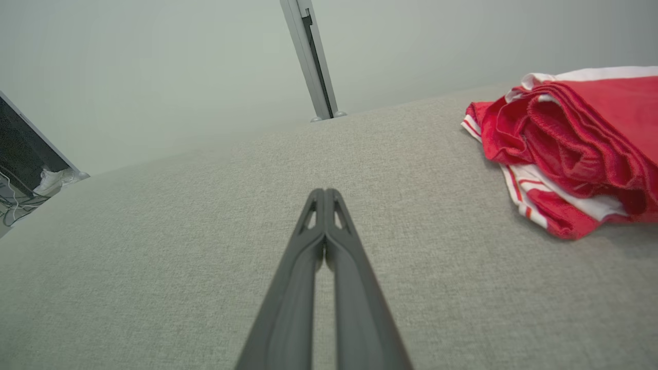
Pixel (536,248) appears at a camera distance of 6.5 inches.
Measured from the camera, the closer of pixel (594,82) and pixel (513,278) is pixel (513,278).
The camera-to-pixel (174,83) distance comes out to 27.4 inches.
